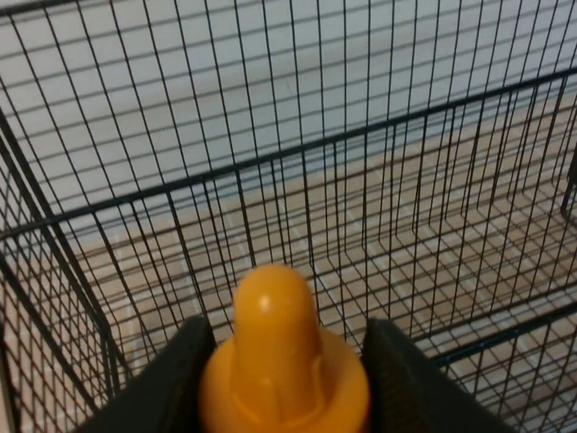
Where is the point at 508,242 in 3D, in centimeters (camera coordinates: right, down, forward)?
(18.0, 2.1, 45.0)

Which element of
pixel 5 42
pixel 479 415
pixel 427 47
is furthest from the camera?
pixel 427 47

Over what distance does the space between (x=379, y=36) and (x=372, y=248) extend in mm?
180

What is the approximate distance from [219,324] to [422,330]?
145mm

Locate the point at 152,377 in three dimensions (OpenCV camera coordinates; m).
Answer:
(-0.022, 0.026, 0.088)

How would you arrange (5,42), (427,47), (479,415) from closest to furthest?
(479,415) → (5,42) → (427,47)

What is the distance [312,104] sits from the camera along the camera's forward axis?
19.10 inches

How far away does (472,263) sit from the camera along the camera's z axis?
1.419 feet

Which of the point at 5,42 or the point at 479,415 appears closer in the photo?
the point at 479,415

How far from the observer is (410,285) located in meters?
0.416

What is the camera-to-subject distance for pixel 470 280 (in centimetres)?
41.9

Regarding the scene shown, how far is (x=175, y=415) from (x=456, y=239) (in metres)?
0.408

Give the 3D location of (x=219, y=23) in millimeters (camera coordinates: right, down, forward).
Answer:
(-51, -144, 406)

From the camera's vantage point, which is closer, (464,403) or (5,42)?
(464,403)

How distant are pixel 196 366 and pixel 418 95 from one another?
47.3cm

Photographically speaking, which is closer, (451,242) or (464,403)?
(464,403)

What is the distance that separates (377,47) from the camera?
471 mm

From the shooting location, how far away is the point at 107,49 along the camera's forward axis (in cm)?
38.7

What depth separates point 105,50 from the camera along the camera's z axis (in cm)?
38.8

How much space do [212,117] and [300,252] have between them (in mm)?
134

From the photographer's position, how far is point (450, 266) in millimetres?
431

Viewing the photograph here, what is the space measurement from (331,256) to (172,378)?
363mm

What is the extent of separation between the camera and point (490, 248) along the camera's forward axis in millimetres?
445
